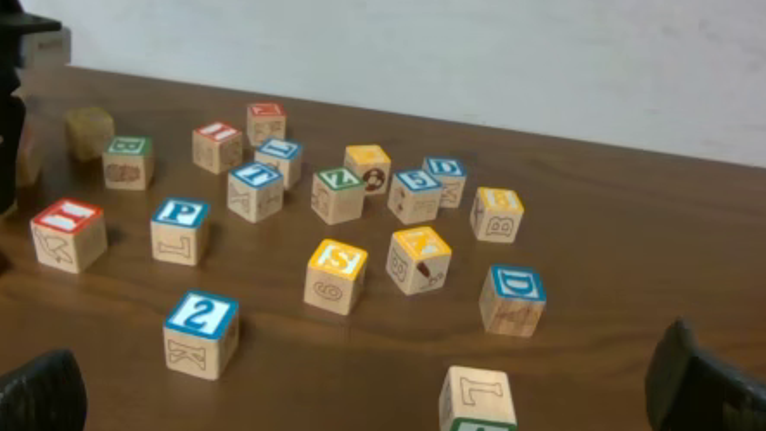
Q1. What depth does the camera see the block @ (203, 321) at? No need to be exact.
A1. The camera is 28 cm from the block @ (203, 321).

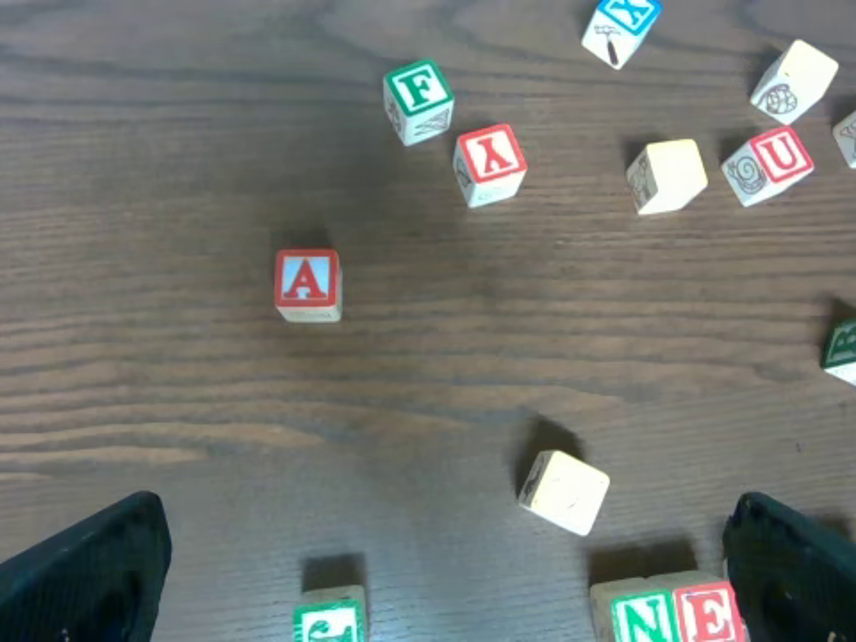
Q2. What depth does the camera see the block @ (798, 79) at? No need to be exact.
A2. The camera is 34 cm from the block @ (798, 79).

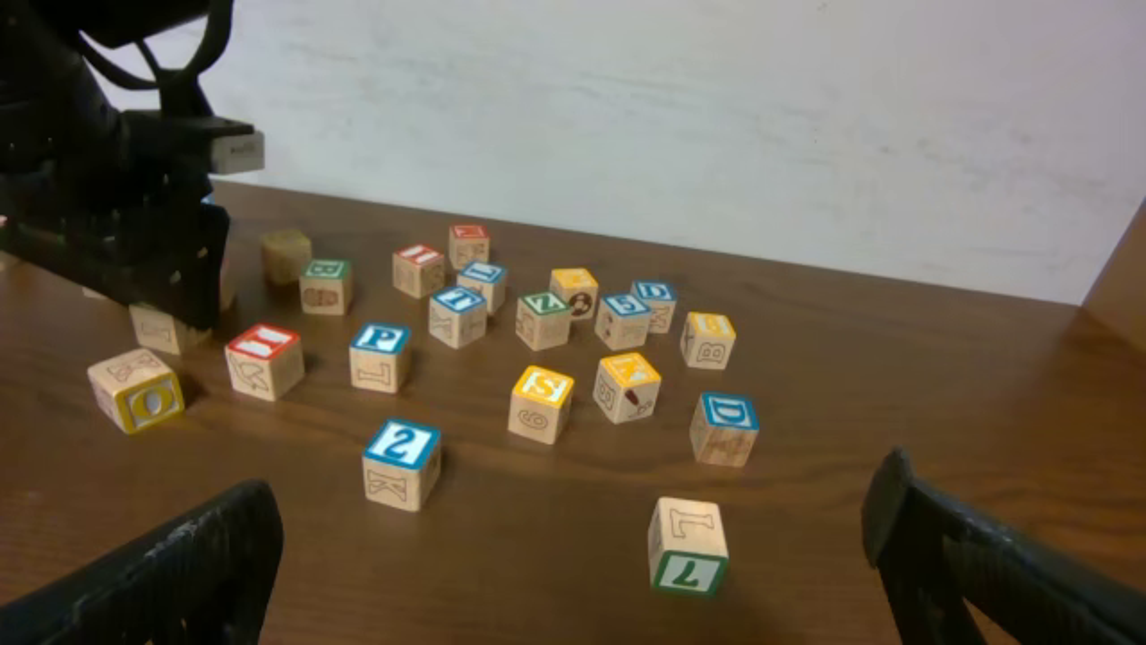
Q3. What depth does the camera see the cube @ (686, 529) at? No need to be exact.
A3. The camera is 27 cm from the cube @ (686, 529).

